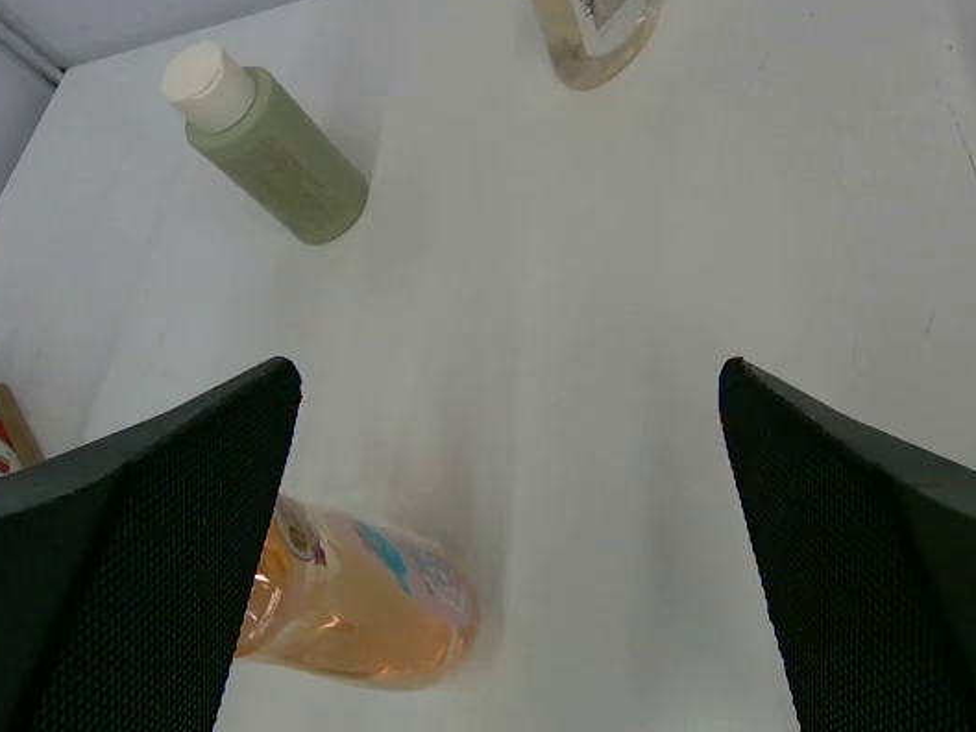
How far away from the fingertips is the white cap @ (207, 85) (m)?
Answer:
0.364
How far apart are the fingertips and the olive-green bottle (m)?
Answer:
0.367
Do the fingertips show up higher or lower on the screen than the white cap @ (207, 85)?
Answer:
lower
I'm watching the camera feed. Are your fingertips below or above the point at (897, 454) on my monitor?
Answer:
above
